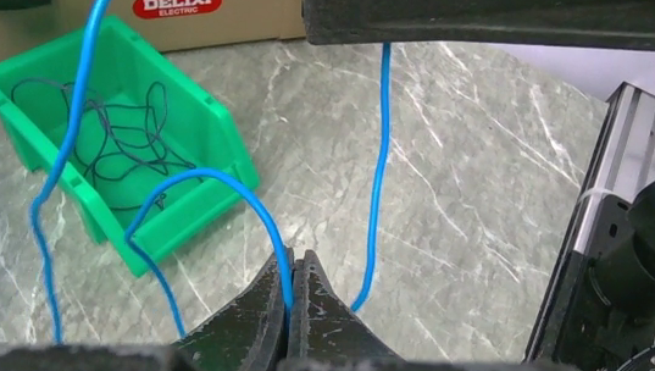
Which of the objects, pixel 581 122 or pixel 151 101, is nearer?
pixel 151 101

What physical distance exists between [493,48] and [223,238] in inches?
15.91

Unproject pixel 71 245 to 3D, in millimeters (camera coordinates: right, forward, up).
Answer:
(-193, 391, -46)

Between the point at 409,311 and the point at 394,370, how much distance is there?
15.43 inches

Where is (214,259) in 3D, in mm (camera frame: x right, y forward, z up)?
(-88, 407, -57)

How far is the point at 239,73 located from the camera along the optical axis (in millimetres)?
528

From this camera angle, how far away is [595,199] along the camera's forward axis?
0.510 meters

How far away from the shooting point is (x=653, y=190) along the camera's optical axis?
14.34 inches

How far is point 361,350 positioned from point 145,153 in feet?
1.329

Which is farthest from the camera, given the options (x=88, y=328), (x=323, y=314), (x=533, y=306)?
(x=533, y=306)

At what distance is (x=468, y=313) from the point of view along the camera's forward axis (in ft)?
1.380

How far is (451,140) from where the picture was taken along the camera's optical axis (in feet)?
1.733

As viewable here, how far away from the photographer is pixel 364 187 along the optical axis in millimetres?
474

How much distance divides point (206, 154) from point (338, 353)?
37.4cm

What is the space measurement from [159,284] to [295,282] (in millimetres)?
303

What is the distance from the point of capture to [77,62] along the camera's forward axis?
421mm

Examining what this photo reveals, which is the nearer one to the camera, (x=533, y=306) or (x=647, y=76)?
(x=533, y=306)

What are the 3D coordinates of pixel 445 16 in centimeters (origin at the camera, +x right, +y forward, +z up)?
(2.3, 10.5, 3.3)

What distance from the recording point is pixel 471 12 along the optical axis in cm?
10.5

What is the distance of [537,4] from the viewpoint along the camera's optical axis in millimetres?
104

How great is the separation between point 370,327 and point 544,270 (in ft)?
0.559

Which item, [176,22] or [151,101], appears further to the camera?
[176,22]

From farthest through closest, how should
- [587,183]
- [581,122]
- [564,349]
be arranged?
[581,122] → [587,183] → [564,349]
